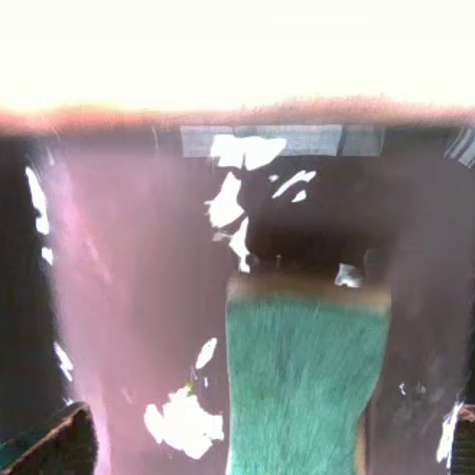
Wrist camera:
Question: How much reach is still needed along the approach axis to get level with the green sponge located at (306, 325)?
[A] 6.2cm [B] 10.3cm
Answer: A

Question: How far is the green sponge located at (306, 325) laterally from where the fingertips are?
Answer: right by 1.2cm

